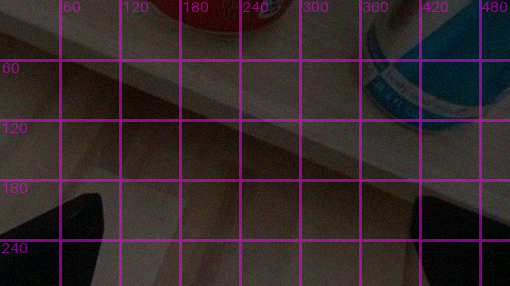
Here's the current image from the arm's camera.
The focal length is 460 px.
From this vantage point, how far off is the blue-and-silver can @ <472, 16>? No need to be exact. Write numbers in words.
Thirteen centimetres
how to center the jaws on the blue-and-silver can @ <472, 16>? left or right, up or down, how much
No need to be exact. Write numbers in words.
Right by six centimetres; up by four centimetres
